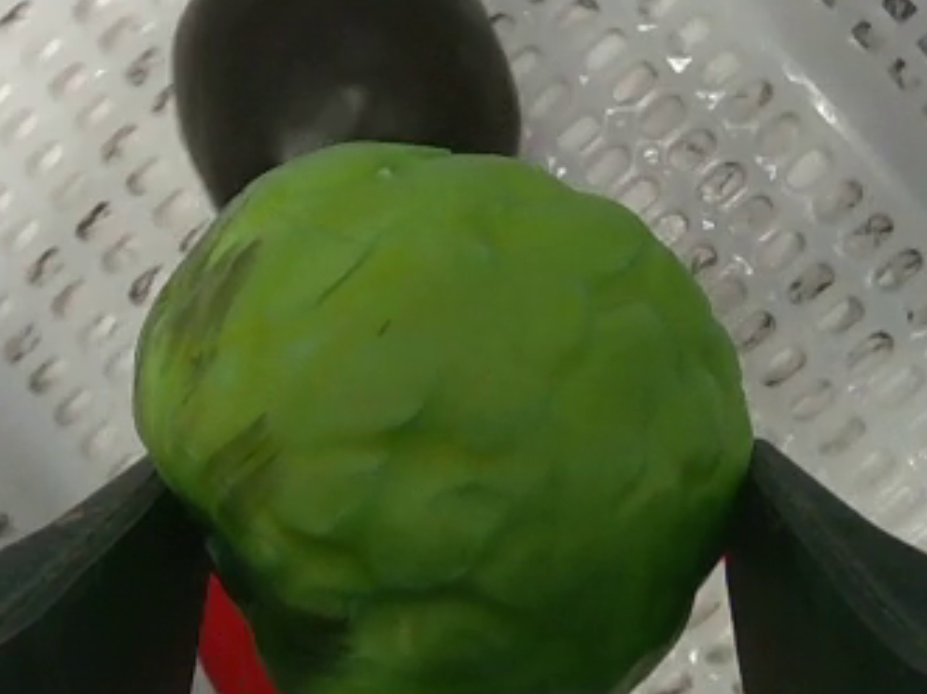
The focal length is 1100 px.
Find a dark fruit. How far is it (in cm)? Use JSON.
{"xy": [340, 40], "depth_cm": 17.9}
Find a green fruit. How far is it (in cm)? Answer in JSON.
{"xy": [443, 404], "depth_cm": 10.6}
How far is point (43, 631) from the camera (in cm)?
8.8
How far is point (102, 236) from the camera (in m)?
0.25
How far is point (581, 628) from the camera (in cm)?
11.2
